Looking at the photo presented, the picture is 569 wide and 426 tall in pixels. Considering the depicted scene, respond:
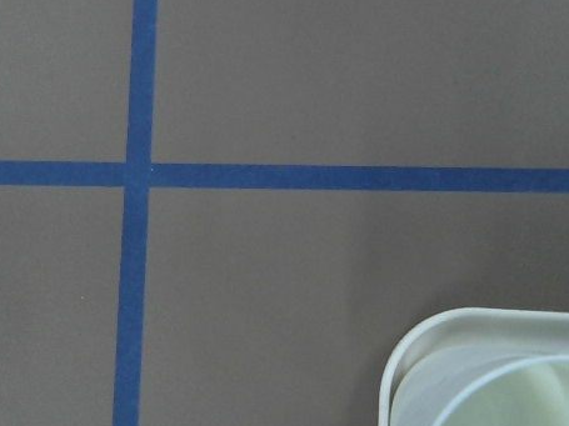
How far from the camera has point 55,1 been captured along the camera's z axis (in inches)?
9.41

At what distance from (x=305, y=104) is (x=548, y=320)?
4.94 inches

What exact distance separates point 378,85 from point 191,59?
7.7 centimetres

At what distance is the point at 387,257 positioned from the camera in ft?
0.756

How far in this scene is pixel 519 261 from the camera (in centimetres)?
23.0

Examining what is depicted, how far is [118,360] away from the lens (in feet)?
0.748

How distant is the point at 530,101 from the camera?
0.771 ft

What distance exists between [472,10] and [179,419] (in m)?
0.202

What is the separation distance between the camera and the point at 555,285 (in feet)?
0.752

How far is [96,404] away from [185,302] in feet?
0.167

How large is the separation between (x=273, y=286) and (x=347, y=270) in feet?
0.098

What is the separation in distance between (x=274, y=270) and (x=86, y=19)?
12.9cm

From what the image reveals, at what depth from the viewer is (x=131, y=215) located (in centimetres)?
23.2

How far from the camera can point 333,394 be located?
22.6 cm

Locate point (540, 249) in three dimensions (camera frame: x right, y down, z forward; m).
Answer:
(0.102, 0.014, 0.230)

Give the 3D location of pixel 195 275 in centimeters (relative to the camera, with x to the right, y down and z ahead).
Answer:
(-3.5, 2.5, 23.0)

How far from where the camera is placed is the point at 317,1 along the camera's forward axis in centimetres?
23.9

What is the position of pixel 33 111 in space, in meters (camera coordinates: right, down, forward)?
(-0.102, -0.041, 0.236)
